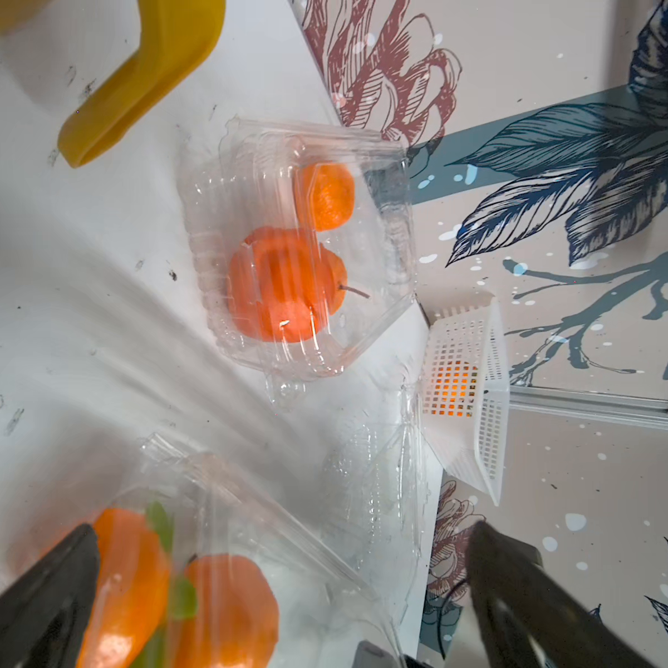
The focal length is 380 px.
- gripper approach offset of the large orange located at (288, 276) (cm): 15.5
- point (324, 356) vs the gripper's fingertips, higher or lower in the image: higher
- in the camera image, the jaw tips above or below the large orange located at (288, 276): below
